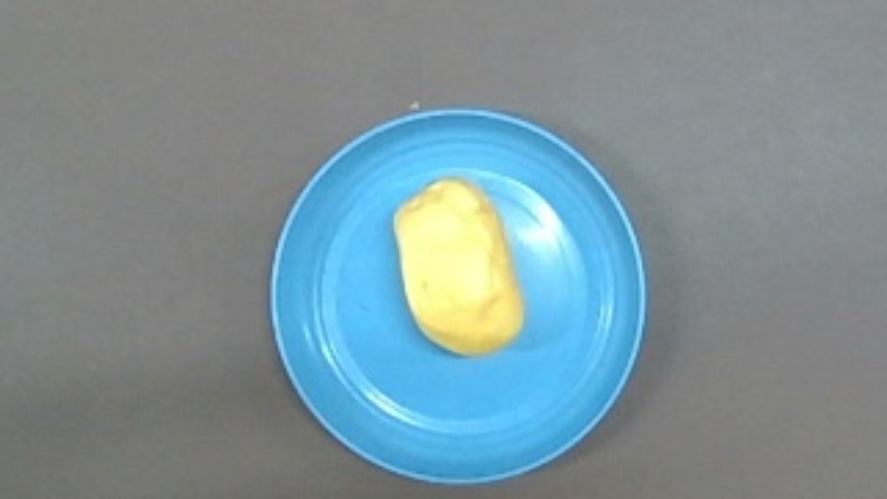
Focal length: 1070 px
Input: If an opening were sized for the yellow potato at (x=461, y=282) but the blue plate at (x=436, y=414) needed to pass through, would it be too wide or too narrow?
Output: too narrow
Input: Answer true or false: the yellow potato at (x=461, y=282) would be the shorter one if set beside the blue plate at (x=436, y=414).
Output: true
